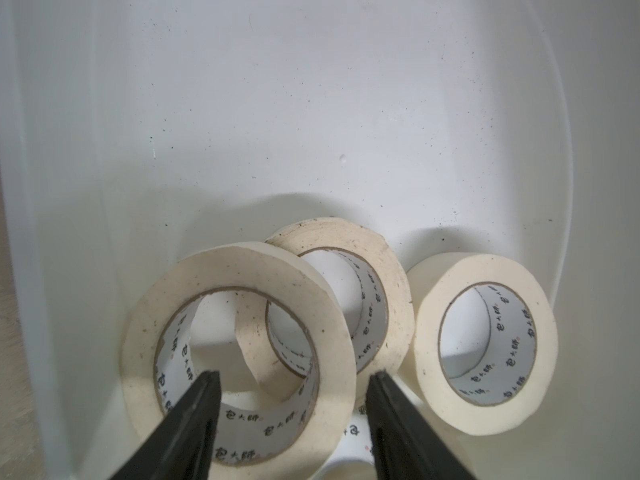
I'd like the distance from the camera to pixel (x=143, y=401). -> Approx. 122 mm.
Find a tilted roll and give the pixel. -> (x=173, y=303)
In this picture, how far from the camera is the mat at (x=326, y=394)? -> Not visible.
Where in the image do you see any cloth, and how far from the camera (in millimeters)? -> Not in this picture.
